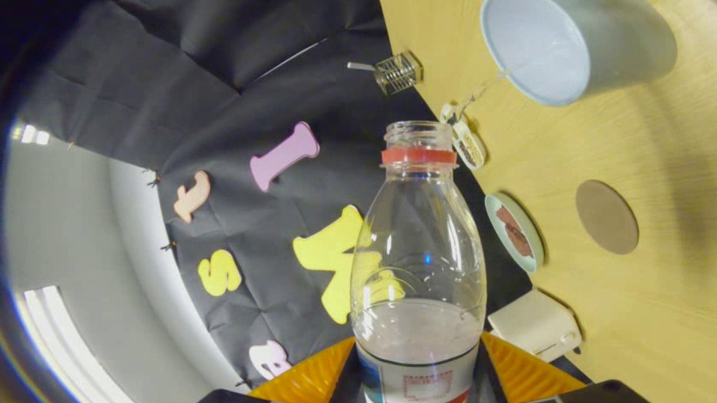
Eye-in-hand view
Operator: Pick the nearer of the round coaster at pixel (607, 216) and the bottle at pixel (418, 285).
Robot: The bottle.
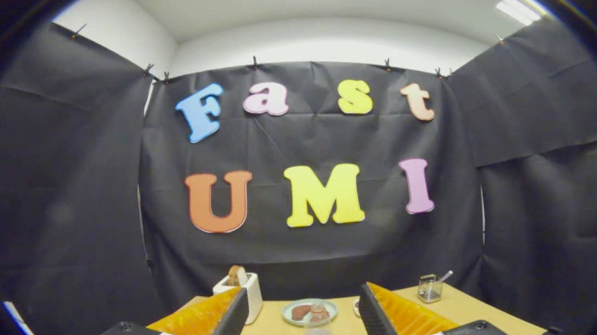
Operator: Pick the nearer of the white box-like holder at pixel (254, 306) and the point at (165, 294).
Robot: The white box-like holder at pixel (254, 306).
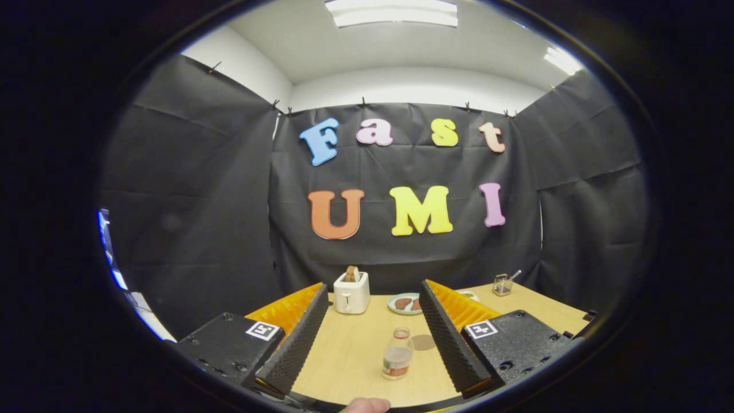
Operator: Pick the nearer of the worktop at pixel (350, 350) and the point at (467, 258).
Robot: The worktop at pixel (350, 350).
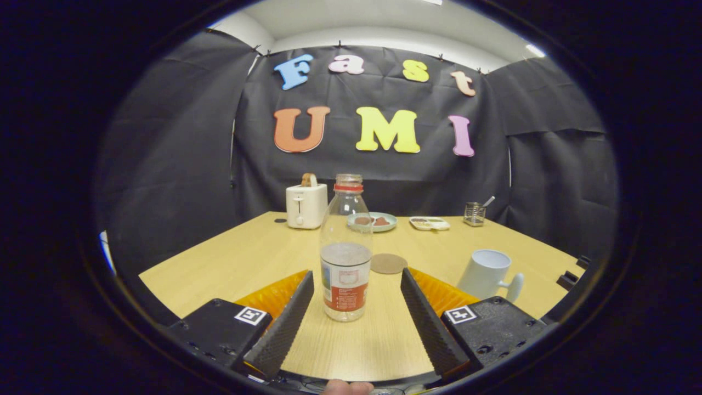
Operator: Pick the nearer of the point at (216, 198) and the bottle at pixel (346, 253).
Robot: The bottle at pixel (346, 253).
